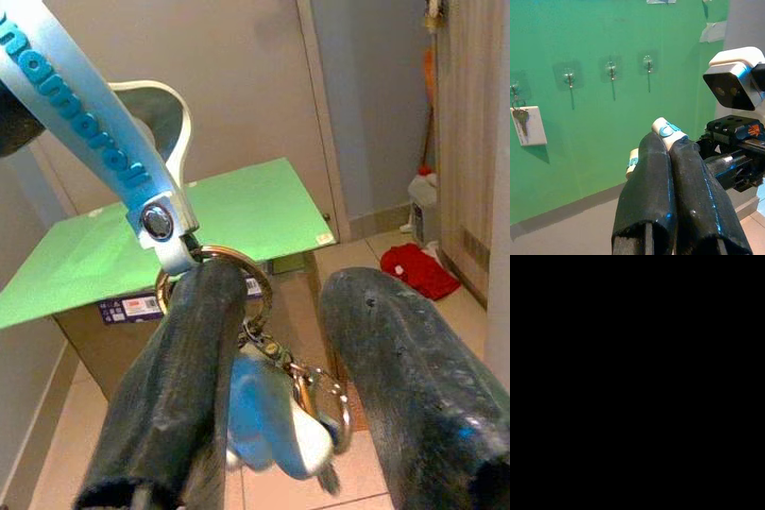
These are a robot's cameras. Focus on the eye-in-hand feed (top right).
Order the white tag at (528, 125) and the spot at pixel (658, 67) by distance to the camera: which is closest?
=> white tag at (528, 125)
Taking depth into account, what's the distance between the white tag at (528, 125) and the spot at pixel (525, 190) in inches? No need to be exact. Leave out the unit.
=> 6
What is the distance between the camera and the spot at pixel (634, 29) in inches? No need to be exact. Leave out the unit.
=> 18
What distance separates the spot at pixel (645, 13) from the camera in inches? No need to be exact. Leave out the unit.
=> 18
